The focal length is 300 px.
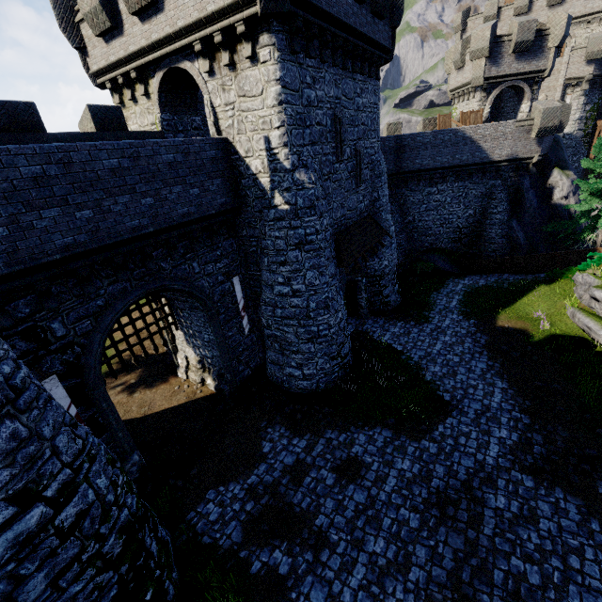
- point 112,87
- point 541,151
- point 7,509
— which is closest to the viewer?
point 7,509

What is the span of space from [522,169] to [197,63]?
2457 cm

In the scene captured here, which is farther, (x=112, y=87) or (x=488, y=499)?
(x=112, y=87)

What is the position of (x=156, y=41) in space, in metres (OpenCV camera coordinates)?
(-5.27, -9.46, 10.98)

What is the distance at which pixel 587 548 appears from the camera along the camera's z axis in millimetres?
7652

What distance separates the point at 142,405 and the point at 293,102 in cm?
1521

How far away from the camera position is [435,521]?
877cm

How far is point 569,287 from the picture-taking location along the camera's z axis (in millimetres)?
17641

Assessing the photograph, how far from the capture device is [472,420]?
1169 cm

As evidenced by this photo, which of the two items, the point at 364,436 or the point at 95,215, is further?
the point at 364,436

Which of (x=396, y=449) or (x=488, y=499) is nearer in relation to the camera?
(x=488, y=499)

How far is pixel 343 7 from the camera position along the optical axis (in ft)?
37.1

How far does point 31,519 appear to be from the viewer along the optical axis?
5.12m

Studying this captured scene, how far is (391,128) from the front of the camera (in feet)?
84.8

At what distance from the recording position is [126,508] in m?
6.95

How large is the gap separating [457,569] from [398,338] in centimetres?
1086

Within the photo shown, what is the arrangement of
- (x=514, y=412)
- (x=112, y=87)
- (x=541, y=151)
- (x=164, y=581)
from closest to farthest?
1. (x=164, y=581)
2. (x=514, y=412)
3. (x=112, y=87)
4. (x=541, y=151)

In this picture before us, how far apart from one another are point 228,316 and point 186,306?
76.8 inches

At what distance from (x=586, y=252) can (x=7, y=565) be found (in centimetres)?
2979

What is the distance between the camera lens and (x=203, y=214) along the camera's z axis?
11.2 m

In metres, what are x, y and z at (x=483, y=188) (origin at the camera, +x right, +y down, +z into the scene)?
(14.71, -9.04, 24.20)

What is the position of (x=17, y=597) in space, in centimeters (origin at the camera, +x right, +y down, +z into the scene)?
(-477, 499, 506)

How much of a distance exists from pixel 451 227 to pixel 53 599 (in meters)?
29.0
